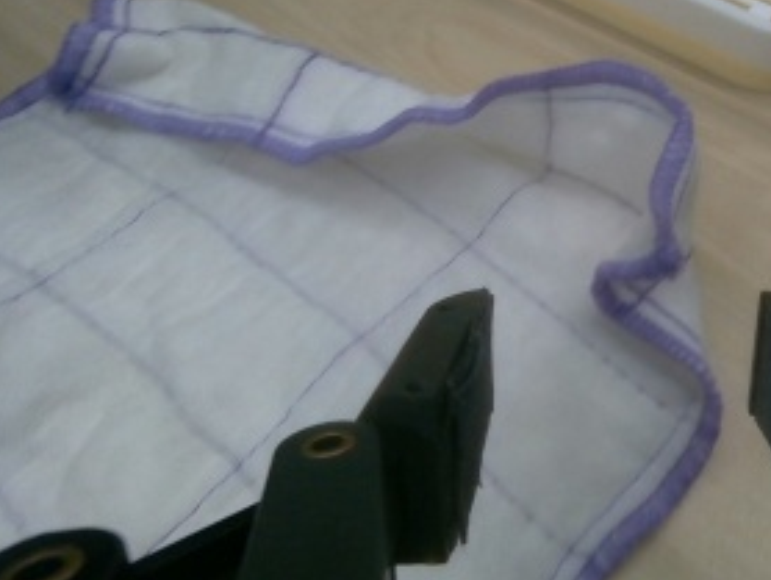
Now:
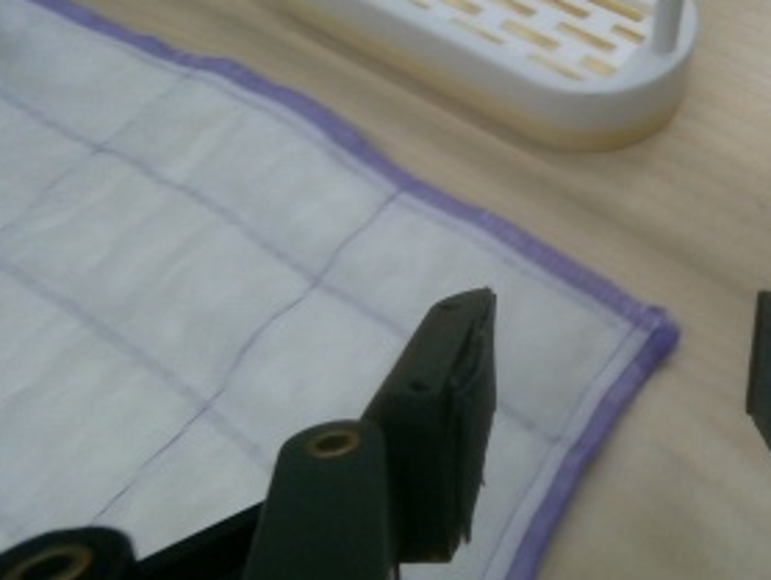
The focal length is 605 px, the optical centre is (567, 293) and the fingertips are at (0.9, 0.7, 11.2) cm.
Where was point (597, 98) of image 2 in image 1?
out of view
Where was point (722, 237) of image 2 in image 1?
out of view
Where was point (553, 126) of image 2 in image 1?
[754, 67]
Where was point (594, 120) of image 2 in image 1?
out of view
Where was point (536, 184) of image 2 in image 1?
[735, 115]
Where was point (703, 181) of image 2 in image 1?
out of view
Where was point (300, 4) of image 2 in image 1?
out of view
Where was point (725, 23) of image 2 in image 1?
out of view
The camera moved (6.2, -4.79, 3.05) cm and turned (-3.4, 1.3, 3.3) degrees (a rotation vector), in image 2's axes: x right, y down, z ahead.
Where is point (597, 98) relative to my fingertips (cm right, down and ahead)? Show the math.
Match in image 1: out of view, so can't triangulate
Depth ≈ 17.4 cm
Right of the camera = (x − centre x) × depth ÷ focal length = (597 − 567) × 17.4 ÷ 605 = 0.9 cm
Down from the camera = (y − centre y) × depth ÷ focal length = (98 − 293) × 17.4 ÷ 605 = -5.6 cm
Offset = (right, down, depth) − fingertips = (0.9, -5.6, 17.4) − (0.9, 0.7, 11.2) = (0.0, -6.3, 6.2) cm
Between the fingers? no
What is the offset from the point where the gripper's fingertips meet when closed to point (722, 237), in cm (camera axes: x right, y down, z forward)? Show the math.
Match in image 1: out of view, so can't triangulate
Depth ≈ 18.0 cm
Right of the camera = (x − centre x) × depth ÷ focal length = (722 − 567) × 18.0 ÷ 605 = 4.6 cm
Down from the camera = (y − centre y) × depth ÷ focal length = (237 − 293) × 18.0 ÷ 605 = -1.7 cm
Offset = (right, down, depth) − fingertips = (4.6, -1.7, 18.0) − (0.9, 0.7, 11.2) = (3.7, -2.4, 6.8) cm
Between the fingers? no
